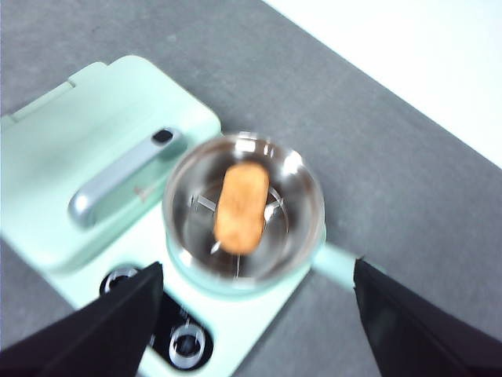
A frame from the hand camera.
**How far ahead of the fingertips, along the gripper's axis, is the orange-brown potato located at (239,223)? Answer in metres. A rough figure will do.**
Roughly 0.19 m ahead of the tips.

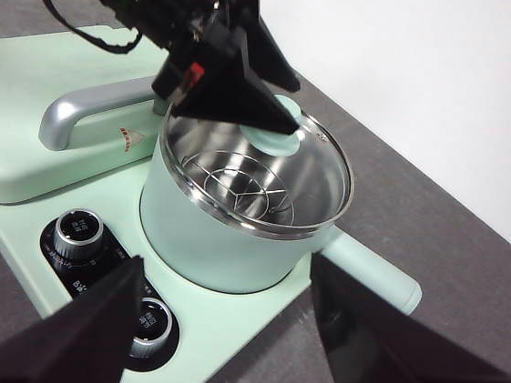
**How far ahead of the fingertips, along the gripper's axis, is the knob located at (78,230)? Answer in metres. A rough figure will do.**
Roughly 0.16 m ahead of the tips.

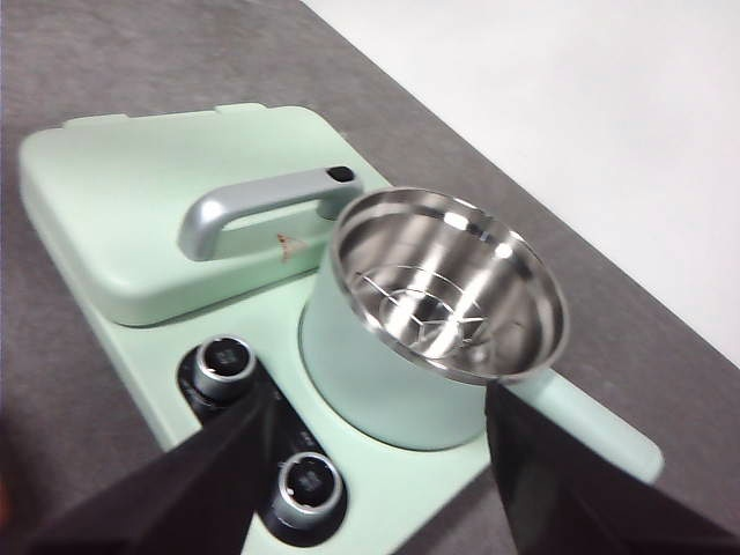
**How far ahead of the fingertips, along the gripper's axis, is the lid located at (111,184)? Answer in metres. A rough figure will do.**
Roughly 0.24 m ahead of the tips.

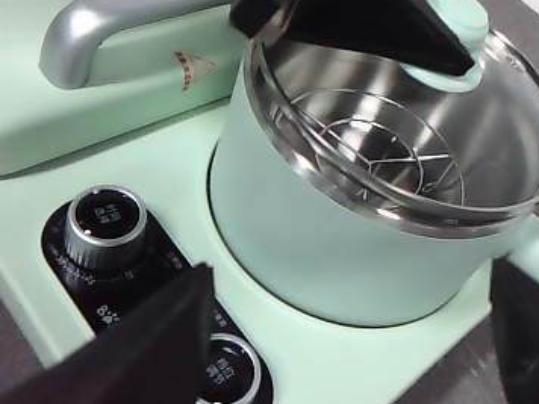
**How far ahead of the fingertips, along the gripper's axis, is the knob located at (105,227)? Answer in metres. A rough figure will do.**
Roughly 0.15 m ahead of the tips.

